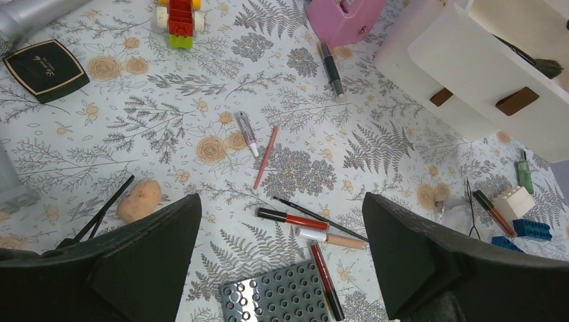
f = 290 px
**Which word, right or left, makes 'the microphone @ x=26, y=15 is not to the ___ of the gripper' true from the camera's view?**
Right

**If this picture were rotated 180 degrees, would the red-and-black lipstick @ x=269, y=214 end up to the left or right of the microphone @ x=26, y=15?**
Left

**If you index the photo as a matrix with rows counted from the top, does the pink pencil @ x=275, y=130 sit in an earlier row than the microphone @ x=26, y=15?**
No

